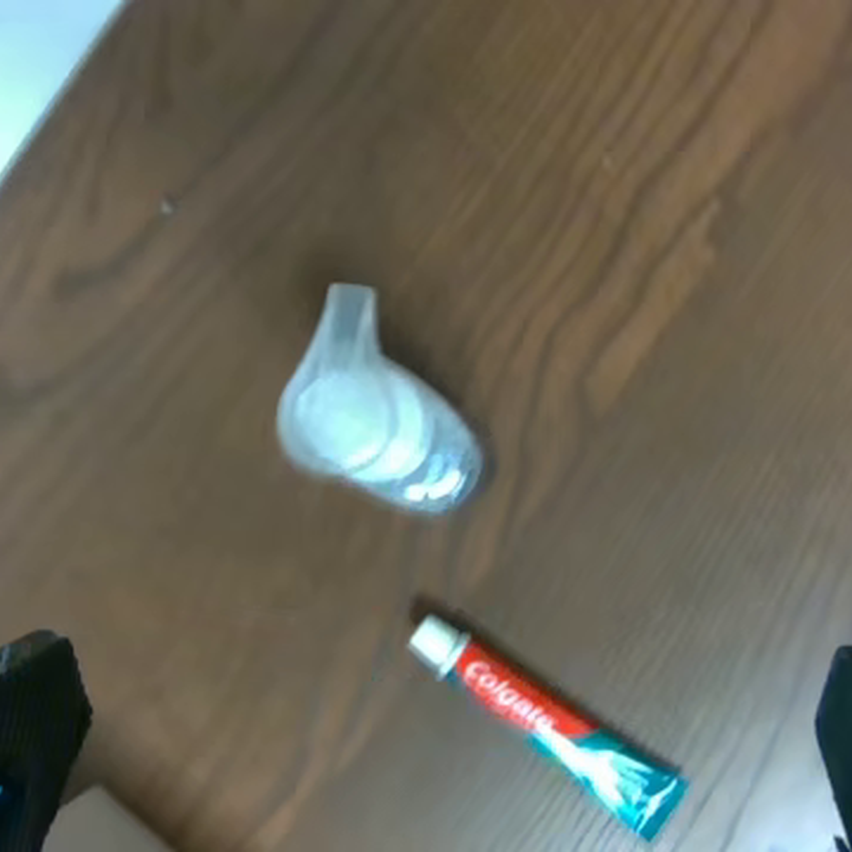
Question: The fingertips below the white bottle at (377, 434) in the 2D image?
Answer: yes

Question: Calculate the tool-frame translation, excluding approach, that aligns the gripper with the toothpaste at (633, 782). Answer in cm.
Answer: right: 8.8, down: 22.8

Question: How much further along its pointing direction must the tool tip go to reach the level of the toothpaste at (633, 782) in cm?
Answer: 18.3

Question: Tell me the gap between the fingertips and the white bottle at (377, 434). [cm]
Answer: 14.8

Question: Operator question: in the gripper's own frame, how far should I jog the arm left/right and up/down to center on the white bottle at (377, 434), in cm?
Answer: left: 2.0, down: 3.1

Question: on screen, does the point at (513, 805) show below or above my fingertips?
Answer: below

